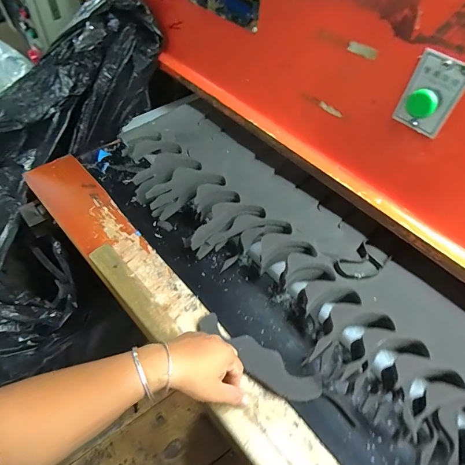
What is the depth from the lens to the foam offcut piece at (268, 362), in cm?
51.3
